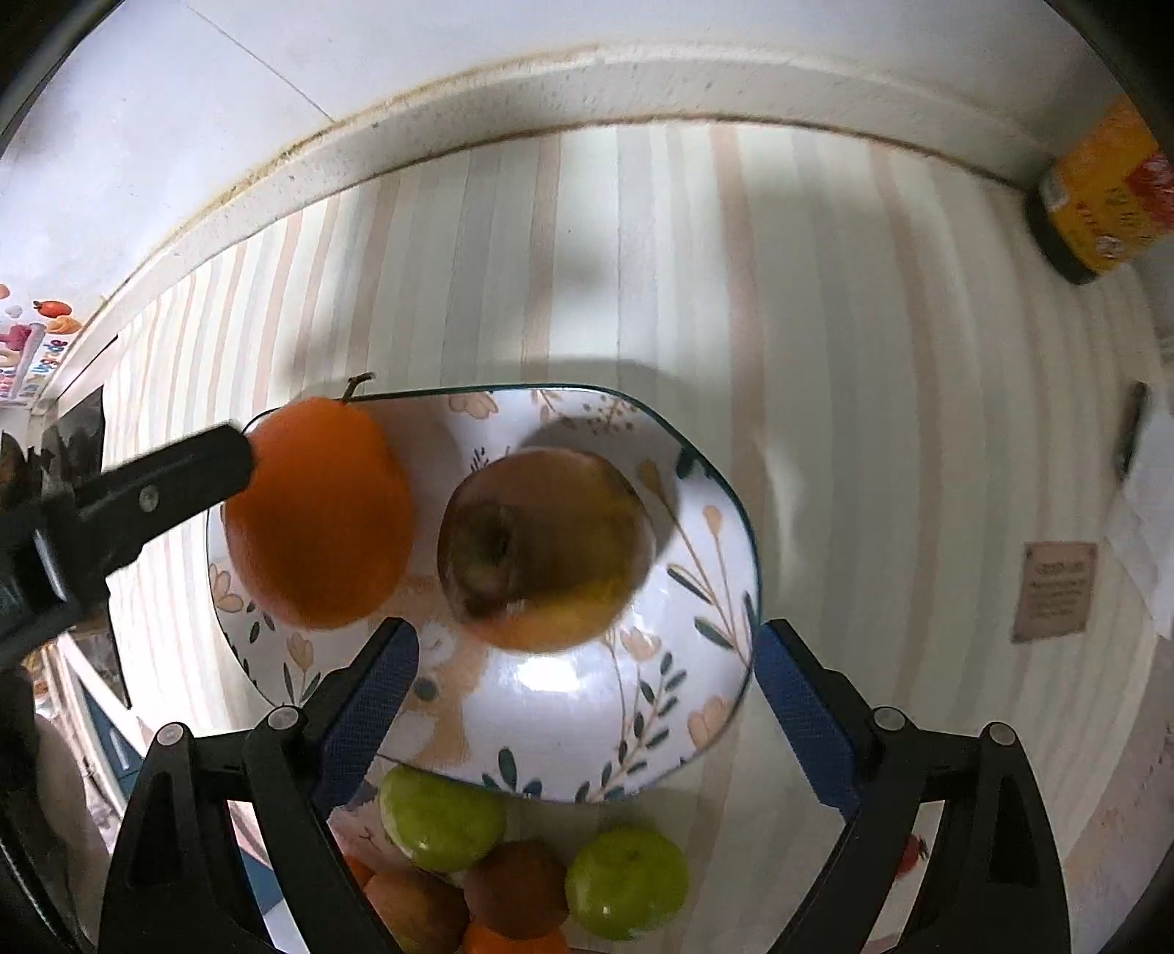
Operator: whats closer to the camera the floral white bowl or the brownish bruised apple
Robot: the brownish bruised apple
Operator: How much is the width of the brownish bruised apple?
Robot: 2.5in
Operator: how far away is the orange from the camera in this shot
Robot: 4.8in
